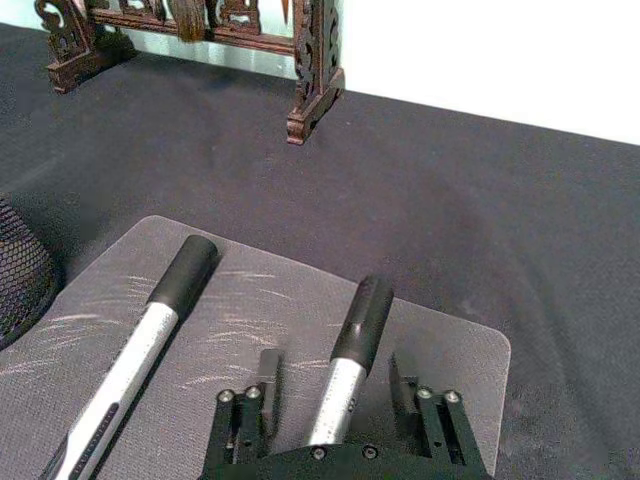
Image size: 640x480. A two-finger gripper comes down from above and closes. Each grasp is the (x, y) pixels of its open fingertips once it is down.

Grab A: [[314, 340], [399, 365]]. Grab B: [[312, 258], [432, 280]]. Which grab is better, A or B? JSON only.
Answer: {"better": "A", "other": "misses"}

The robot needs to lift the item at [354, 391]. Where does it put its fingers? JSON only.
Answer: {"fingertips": [[310, 350], [395, 380]]}

